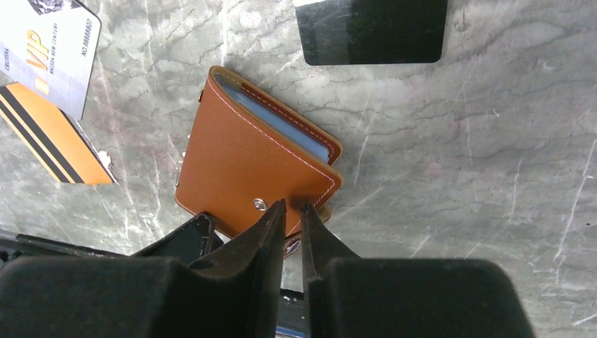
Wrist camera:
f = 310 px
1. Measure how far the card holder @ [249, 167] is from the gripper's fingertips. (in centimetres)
2.9 centimetres
